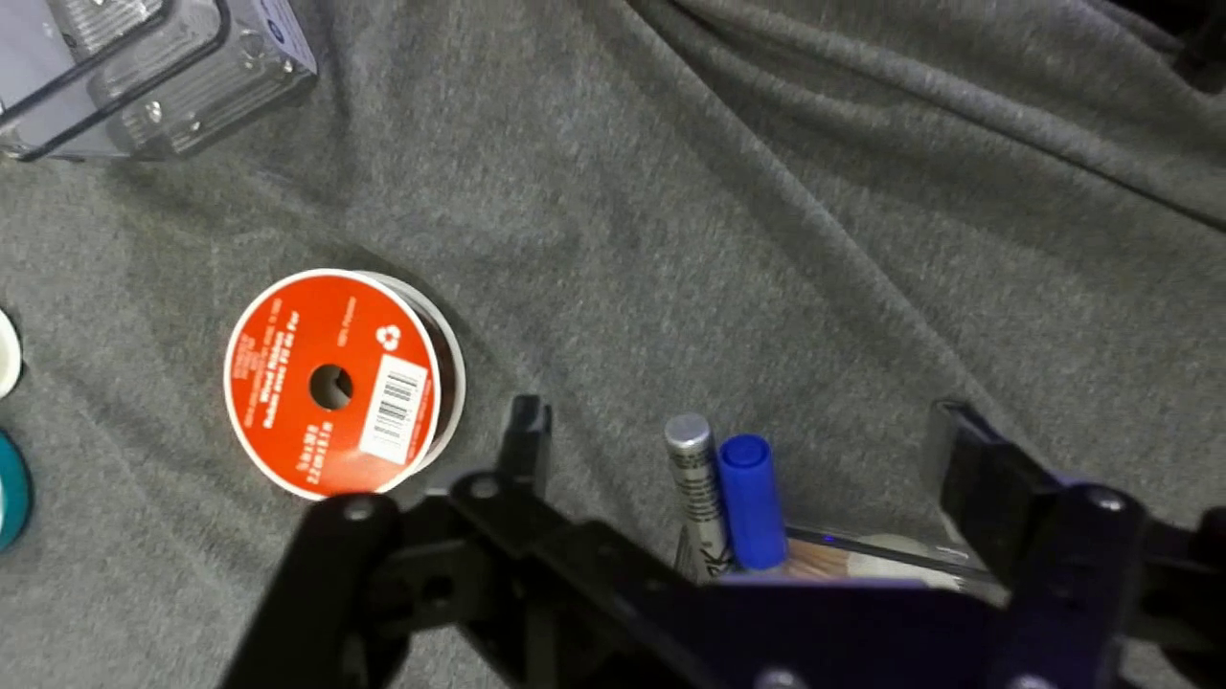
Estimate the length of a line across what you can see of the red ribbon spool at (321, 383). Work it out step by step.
Actual size ≈ 10.6 cm
Endpoints: (225, 396), (465, 366)
Size in pixels = √((465 - 225)² + (396 - 366)²) = 242 px
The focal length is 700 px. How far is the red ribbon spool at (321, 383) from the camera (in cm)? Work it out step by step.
Distance from the camera = focal length × actual size / size in pixels = 700 × 10.6 / 242 = 30.7 cm
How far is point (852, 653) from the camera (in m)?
0.083
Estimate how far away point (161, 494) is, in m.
0.348
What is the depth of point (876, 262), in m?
0.290
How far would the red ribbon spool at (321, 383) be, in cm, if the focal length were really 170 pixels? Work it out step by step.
Distance from the camera = focal length × actual size / size in pixels = 170 × 10.6 / 242 = 7.4 cm
